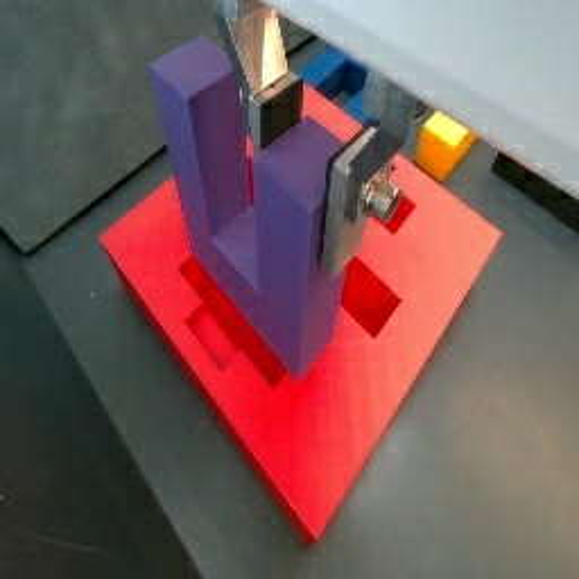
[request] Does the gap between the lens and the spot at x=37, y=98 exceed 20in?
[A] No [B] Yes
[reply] [A]
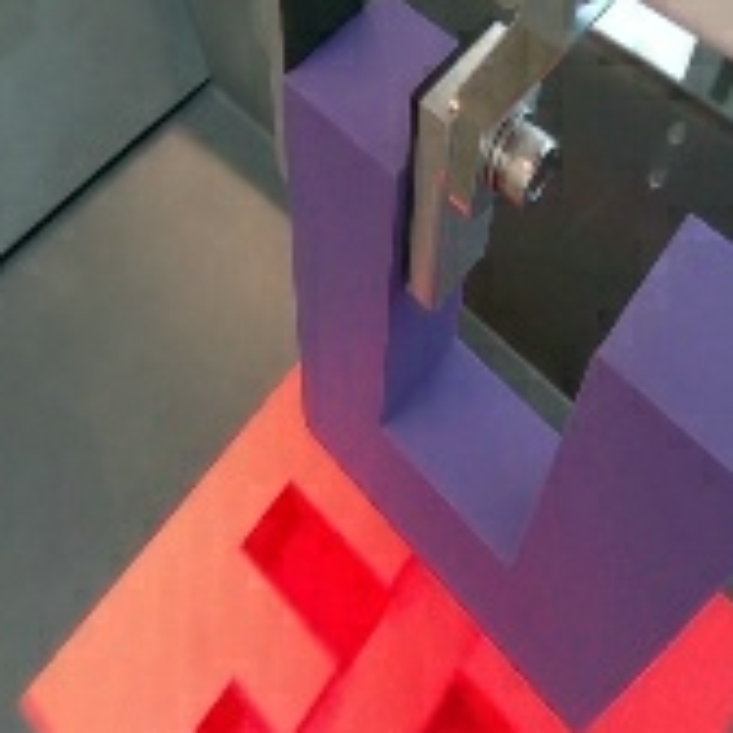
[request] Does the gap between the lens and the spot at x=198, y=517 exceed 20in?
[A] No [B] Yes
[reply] [A]
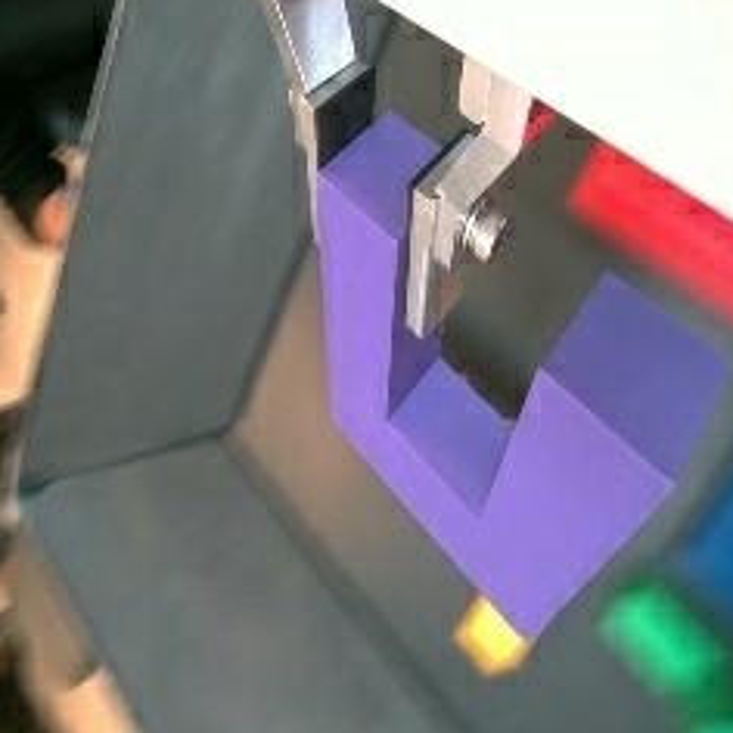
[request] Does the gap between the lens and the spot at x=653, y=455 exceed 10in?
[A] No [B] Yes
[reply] [A]
